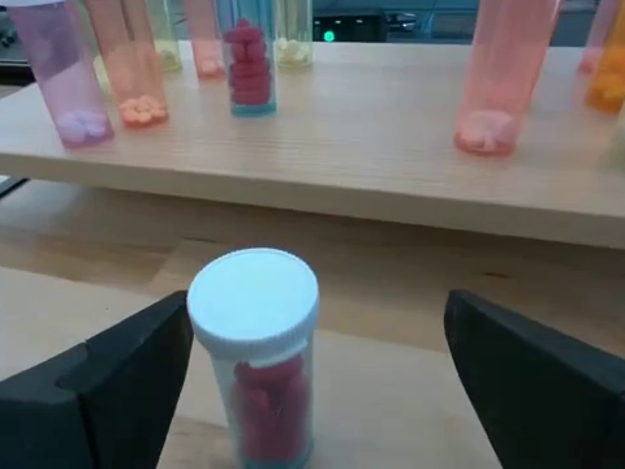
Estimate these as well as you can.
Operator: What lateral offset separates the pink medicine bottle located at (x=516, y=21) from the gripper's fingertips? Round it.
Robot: Right 0.07 metres
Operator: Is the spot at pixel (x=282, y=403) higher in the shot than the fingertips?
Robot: No
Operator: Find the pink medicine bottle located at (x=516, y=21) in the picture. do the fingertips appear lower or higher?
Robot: Lower
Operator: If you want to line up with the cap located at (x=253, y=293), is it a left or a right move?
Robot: Left
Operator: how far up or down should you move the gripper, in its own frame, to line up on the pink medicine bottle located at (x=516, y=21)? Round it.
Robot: Up 0.07 metres
